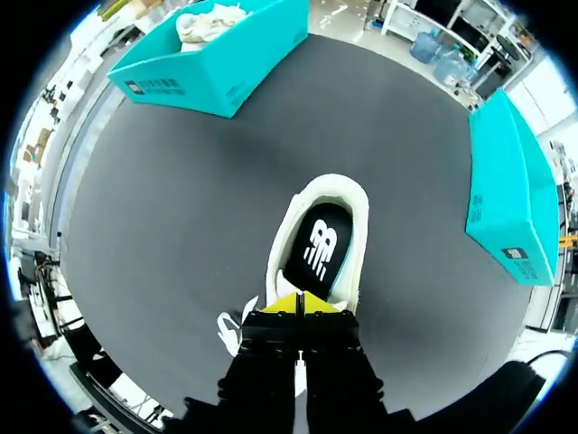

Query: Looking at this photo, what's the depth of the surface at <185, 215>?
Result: Approximately 23.9 cm
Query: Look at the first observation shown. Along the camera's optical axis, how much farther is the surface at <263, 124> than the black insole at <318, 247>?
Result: Approximately 5.3 cm
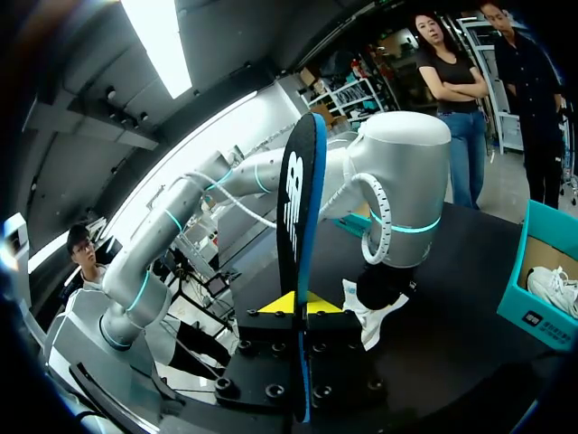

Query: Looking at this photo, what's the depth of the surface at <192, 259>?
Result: Approximately 194.3 cm
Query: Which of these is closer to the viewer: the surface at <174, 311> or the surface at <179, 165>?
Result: The surface at <174, 311>
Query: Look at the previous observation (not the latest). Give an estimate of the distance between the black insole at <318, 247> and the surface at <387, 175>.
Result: Approximately 14.8 cm
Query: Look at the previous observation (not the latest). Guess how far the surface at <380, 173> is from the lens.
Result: Approximately 24.6 cm
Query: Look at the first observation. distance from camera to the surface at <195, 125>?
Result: Approximately 25.4 cm
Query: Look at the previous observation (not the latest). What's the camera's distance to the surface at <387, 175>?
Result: Approximately 24.6 cm
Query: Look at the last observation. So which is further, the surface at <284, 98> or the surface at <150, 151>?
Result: The surface at <284, 98>
